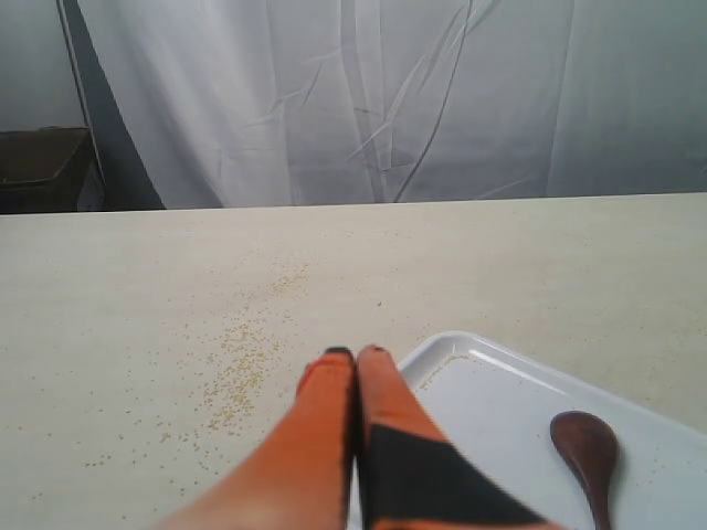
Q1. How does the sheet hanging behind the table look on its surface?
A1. Creased and wrinkled

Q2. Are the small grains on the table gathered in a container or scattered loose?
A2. They are scattered loose across the tabletop.

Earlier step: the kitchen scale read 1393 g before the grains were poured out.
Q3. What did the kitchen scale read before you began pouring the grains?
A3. 1393 g

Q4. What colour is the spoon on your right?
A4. The spoon is dark reddish-brown.

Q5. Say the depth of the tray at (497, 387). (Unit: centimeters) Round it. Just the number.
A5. 39

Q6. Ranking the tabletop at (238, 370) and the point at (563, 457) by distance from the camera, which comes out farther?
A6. tabletop at (238, 370)

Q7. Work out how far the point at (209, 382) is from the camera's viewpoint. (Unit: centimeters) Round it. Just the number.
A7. 40

